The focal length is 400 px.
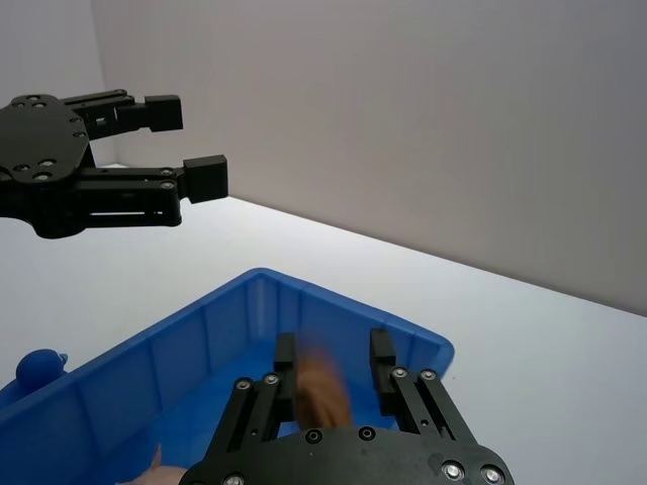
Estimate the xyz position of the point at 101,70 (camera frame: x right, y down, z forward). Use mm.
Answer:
(-414, -326, 742)

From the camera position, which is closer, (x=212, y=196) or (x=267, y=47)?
(x=212, y=196)

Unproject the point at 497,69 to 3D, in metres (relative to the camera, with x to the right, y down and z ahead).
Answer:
(0.191, -0.189, 0.429)

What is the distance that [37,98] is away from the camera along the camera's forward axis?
192 mm

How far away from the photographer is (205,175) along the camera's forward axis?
0.174 meters

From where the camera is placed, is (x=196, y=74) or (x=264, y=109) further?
(x=196, y=74)

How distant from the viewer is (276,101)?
1.902ft

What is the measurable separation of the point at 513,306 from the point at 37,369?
441mm

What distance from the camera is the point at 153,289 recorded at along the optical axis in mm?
440

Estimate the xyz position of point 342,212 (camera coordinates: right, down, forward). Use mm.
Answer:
(31, -46, 599)

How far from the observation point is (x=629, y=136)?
39.2 cm

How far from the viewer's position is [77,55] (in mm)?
694

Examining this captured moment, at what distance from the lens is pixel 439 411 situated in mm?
129

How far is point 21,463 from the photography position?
210mm

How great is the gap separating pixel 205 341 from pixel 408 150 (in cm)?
34.7

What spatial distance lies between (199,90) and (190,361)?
0.496 m

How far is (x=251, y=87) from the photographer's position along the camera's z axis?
1.945 ft

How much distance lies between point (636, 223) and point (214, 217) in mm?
531

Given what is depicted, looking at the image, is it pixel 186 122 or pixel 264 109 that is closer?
pixel 264 109

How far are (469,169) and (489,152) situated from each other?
1.19 inches

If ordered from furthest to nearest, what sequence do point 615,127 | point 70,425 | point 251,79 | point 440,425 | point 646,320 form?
point 251,79 → point 646,320 → point 615,127 → point 70,425 → point 440,425

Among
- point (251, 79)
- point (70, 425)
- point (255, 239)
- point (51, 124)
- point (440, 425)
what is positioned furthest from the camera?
point (251, 79)

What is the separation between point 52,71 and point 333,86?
0.499 meters
